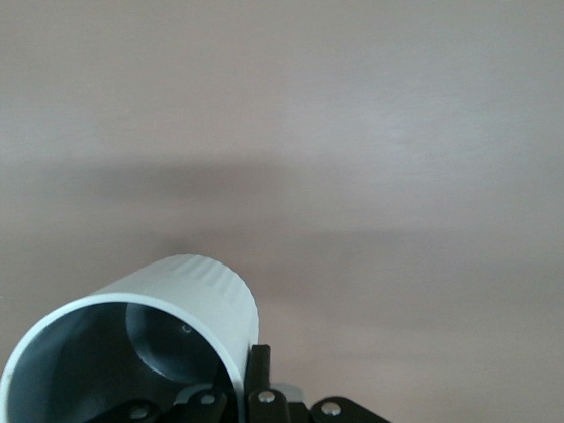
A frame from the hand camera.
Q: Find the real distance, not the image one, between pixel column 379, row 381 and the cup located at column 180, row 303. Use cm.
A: 25 centimeters
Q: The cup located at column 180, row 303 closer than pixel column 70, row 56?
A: Yes
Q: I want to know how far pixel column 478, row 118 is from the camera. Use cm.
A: 30 centimeters
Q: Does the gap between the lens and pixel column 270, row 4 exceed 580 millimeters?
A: No
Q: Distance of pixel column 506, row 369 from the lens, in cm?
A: 32 centimeters
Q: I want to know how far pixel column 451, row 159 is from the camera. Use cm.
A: 30 centimeters
